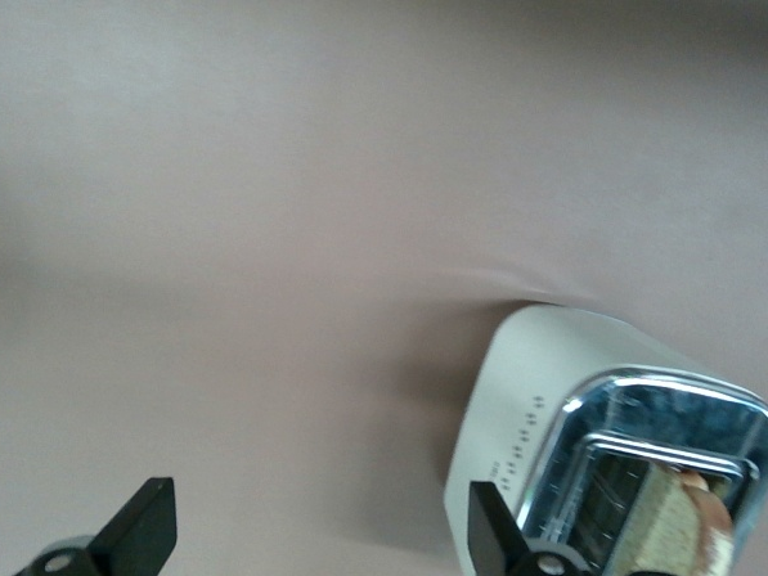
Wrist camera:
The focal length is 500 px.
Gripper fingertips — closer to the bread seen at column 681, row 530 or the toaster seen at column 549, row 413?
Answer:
the toaster
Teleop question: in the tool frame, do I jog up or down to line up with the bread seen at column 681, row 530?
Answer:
down
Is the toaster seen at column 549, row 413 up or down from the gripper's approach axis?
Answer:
down
